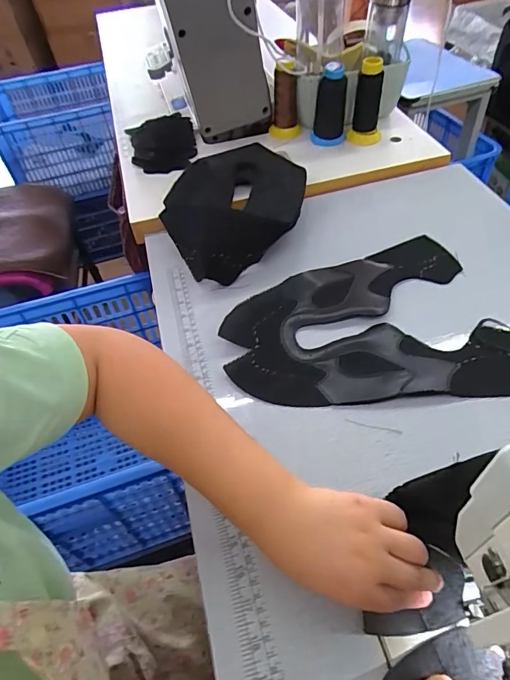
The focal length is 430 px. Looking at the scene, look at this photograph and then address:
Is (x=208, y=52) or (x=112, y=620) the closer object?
(x=112, y=620)

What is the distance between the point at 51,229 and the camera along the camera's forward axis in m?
1.16

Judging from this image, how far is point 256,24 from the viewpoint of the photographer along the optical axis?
26.78 inches

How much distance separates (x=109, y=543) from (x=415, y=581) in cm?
58.4

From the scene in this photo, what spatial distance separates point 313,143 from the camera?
77.4cm

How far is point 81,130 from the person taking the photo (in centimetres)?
141.3

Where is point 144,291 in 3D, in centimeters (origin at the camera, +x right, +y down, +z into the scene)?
(-22.0, -9.6, 86.2)

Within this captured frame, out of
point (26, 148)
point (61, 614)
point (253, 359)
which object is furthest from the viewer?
point (26, 148)

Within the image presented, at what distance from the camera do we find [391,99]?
80.4cm

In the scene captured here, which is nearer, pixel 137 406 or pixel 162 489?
pixel 137 406

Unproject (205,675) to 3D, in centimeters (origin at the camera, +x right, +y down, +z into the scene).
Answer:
(-5.4, 36.7, 47.5)

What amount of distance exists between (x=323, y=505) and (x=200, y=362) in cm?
24.4

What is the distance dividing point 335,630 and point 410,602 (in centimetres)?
6.1

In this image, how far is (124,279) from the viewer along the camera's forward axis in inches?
32.76

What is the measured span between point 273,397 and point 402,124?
0.63 metres

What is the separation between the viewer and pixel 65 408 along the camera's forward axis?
0.32m

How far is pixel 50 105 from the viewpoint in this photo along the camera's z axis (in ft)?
5.28

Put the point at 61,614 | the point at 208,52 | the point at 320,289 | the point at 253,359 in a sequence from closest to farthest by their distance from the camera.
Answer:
the point at 61,614 → the point at 253,359 → the point at 320,289 → the point at 208,52

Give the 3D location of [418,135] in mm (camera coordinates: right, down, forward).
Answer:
(297, -371, 790)

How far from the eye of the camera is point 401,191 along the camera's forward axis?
2.355 ft

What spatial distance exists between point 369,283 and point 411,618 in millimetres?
362

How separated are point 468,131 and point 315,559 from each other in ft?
3.62

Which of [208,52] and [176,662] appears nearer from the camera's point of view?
[176,662]
